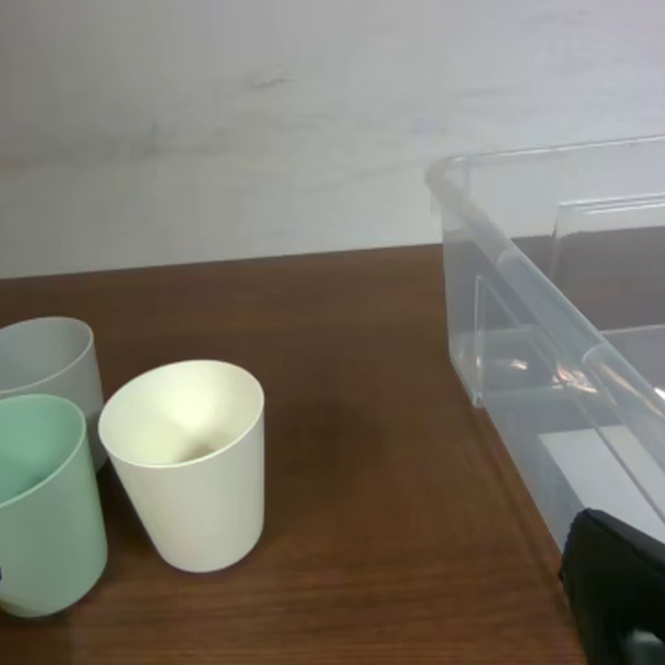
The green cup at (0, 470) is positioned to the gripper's left.
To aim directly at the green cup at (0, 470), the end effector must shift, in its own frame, down.
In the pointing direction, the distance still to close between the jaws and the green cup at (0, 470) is 16.9 cm.
